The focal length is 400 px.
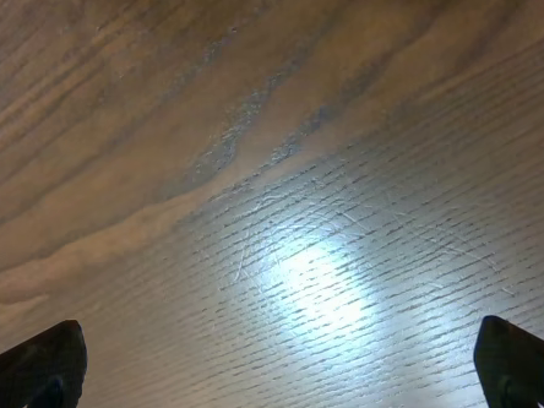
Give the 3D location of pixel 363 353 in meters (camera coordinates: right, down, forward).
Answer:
(0.048, 0.079, 0.208)

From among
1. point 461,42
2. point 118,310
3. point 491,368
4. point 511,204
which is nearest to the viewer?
point 491,368

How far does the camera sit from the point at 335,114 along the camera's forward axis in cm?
16.3

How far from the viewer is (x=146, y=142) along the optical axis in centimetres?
18.0

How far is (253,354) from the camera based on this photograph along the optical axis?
0.218 meters

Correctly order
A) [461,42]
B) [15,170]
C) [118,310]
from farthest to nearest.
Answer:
[118,310] > [15,170] > [461,42]

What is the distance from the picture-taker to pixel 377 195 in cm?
17.4

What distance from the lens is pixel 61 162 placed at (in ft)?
0.621

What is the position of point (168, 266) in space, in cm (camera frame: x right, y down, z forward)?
(-5.3, 3.2, 20.4)

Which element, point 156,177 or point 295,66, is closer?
point 295,66

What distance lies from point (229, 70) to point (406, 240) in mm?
107

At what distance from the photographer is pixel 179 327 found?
0.716ft

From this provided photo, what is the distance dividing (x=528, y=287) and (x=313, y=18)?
0.152 meters

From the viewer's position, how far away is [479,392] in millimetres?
207

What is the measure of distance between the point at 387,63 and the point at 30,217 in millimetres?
187

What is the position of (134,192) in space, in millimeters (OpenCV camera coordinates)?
(-66, -5, 190)

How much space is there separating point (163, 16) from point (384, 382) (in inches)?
8.19

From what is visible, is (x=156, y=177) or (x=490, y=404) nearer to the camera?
(x=490, y=404)

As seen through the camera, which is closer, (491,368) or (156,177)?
(491,368)

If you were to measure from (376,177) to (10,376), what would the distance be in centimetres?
14.2

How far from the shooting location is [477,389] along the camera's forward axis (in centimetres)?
20.6

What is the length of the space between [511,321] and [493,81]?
114 mm

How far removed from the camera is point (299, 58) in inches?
6.18
